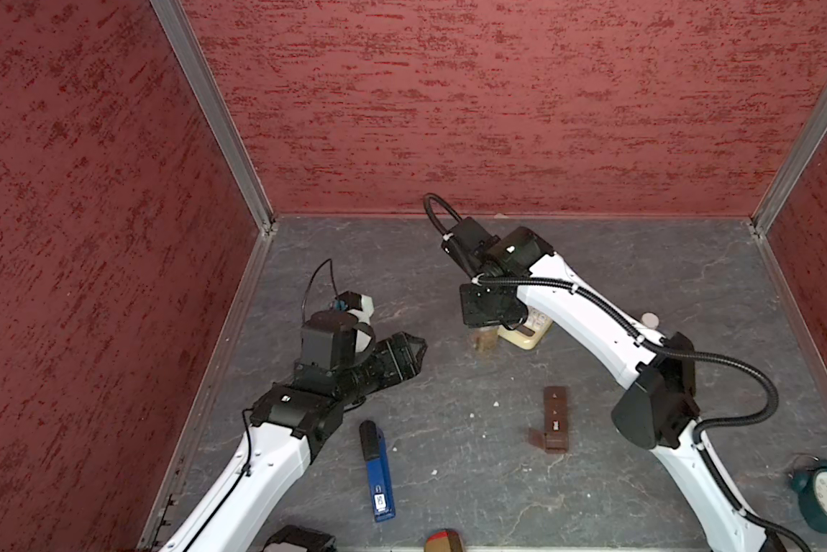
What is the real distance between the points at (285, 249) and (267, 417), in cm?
69.6
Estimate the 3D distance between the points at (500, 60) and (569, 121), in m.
0.194
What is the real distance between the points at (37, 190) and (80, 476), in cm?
39.2
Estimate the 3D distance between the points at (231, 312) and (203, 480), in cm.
38.4
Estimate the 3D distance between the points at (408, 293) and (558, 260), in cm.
52.8
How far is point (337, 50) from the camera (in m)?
0.947
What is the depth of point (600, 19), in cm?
89.5
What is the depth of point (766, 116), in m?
1.054
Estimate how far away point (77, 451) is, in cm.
71.1
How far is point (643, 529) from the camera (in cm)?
81.7
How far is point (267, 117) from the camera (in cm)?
106.5
